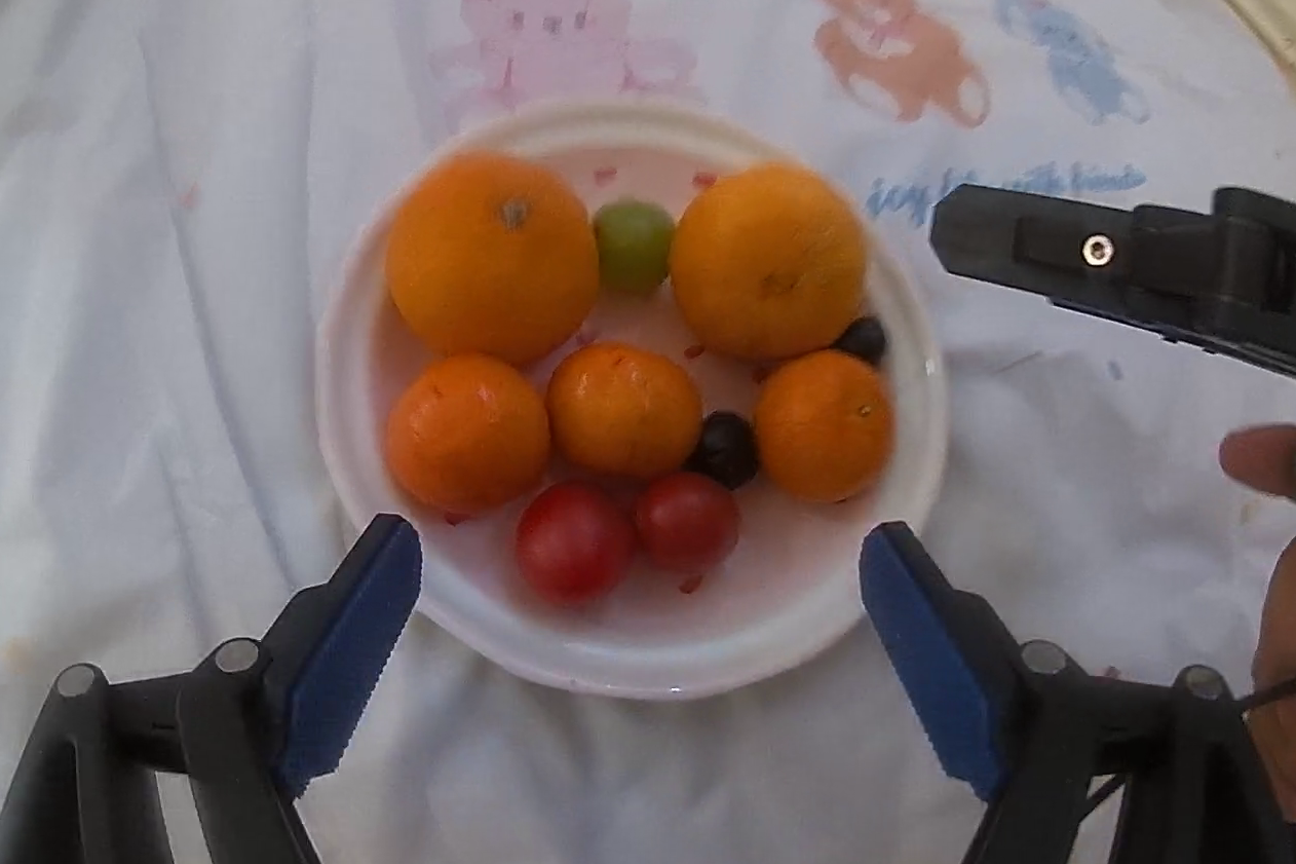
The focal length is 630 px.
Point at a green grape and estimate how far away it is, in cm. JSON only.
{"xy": [632, 241], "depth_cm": 19.6}
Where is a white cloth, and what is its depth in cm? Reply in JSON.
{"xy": [120, 211], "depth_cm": 17.3}
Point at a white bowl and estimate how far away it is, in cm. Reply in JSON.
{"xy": [918, 406], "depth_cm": 19.6}
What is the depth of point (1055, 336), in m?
0.225
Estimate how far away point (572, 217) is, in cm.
17.1
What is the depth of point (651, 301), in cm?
21.0
